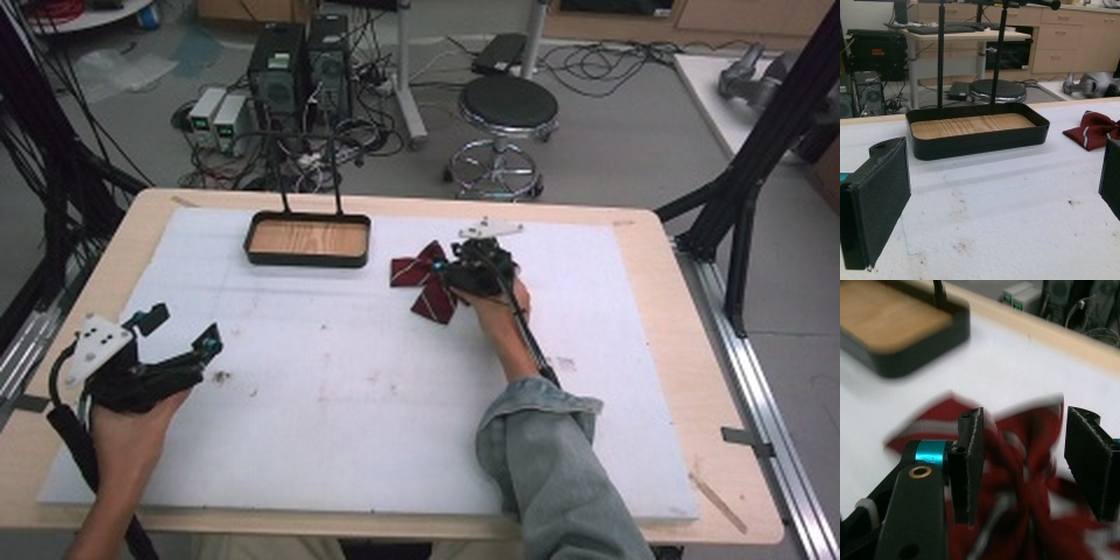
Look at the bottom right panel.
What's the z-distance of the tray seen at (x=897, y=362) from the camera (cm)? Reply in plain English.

Estimated at 18.9 centimetres.

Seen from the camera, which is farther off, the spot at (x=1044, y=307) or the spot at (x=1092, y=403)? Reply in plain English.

The spot at (x=1044, y=307) is further away.

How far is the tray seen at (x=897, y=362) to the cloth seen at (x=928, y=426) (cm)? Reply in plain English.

About 6.2 centimetres, straight-line.

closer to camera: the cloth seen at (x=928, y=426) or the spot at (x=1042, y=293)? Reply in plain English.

The cloth seen at (x=928, y=426) is closer to the camera.

